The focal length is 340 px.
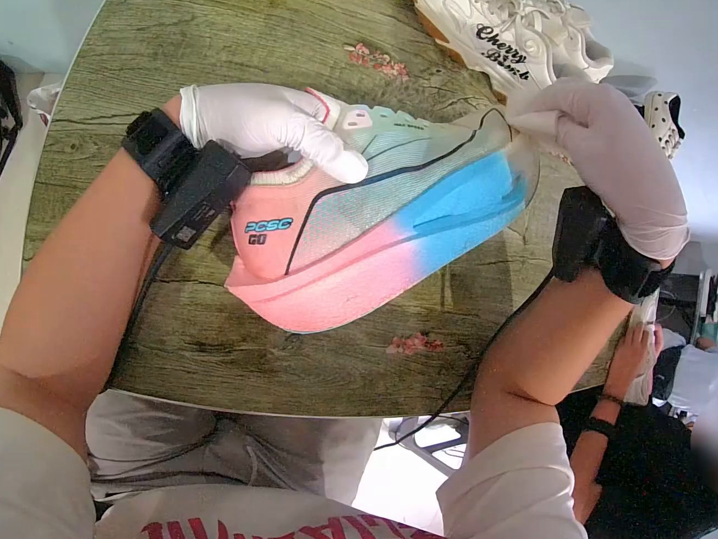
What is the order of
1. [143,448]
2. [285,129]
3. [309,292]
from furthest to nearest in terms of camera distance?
1. [143,448]
2. [309,292]
3. [285,129]

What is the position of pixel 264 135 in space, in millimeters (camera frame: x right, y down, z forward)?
(-55, -80, 186)

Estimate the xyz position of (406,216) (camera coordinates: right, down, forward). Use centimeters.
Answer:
(3.1, -3.4, 21.9)

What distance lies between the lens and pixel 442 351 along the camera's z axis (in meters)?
0.348

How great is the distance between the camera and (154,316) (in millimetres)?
243

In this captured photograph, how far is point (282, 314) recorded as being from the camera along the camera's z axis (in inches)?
8.50

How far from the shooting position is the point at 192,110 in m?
0.180

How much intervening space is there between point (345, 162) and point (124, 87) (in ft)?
0.706

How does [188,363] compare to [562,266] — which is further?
[188,363]

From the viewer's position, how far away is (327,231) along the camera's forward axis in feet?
0.693

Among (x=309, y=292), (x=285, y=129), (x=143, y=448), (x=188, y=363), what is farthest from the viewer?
(x=143, y=448)

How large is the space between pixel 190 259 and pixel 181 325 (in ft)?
0.184

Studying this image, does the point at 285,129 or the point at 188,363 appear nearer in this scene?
the point at 285,129

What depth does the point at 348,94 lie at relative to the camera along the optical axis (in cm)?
28.6

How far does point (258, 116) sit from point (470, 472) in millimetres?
331

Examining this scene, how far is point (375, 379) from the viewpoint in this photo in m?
0.322

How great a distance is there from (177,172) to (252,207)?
0.055m

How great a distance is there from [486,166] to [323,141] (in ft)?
0.379

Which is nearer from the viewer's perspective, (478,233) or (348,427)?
(478,233)

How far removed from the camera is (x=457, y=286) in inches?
13.69

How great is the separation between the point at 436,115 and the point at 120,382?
404 mm

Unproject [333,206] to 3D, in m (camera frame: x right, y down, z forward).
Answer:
(-0.016, -0.040, 0.210)

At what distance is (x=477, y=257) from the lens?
0.354 meters
